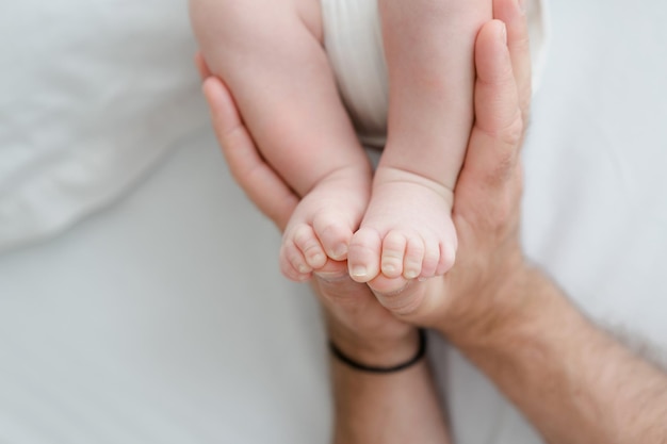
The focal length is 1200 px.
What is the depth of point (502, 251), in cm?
75.8
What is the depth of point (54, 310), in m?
0.847
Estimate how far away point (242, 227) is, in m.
0.859
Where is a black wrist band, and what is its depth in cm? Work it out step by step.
Pixel: (381, 370)
Edges: (339, 360), (425, 354)
Size in the image = sqrt((425 - 339)^2 + (360 - 354)^2) = 86 px
Physical size ≈ 6.0 cm
Distance from the camera = focal length * physical size / size in the image = 1200 * 6.0 / 86 = 83.7 cm
